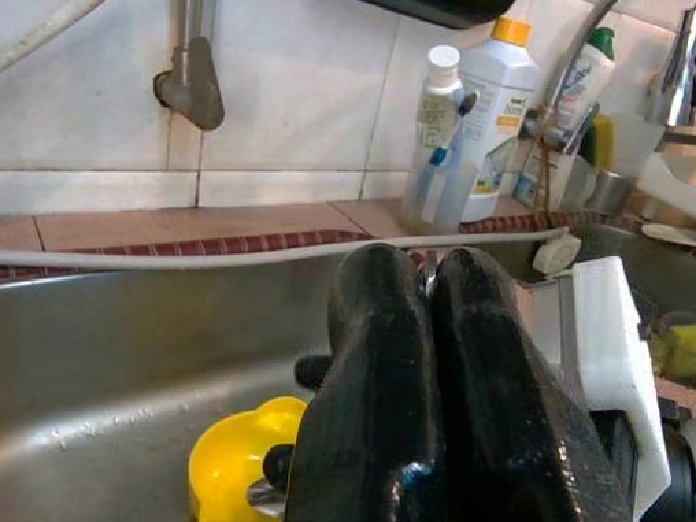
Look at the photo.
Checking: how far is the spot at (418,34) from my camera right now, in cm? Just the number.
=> 57.3
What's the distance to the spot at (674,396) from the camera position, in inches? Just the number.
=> 16.2
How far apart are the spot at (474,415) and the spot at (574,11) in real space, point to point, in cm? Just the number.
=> 74.6
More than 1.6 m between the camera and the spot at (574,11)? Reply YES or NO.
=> NO
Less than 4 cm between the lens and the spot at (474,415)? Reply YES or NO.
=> NO
